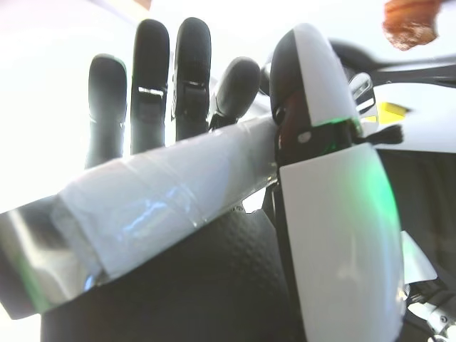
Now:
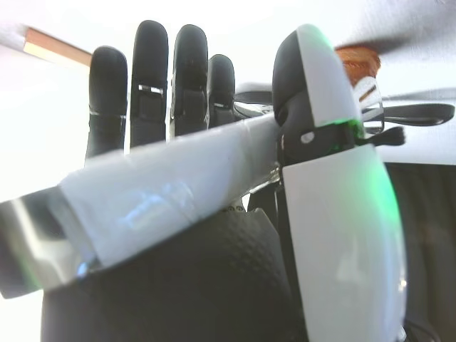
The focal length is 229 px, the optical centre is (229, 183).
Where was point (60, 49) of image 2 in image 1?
out of view
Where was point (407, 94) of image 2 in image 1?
[452, 54]
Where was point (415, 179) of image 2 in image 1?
[432, 173]
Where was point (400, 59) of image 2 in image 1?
out of view
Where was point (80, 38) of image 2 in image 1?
out of view
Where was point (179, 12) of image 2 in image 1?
out of view
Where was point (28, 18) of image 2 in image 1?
out of view
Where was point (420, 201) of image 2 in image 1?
[436, 195]
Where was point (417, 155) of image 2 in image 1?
[441, 141]
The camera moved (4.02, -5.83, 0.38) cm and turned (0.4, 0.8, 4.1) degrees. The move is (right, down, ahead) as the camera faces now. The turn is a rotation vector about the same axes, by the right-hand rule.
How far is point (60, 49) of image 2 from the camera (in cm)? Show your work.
Same point in image 1: out of view, so can't triangulate
Estimated depth ≈ 20.8 cm
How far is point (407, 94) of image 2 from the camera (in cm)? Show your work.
Same point in image 1: (452, 54)
Lens distortion: too large to triangulate
Estimated depth ≈ 21.5 cm
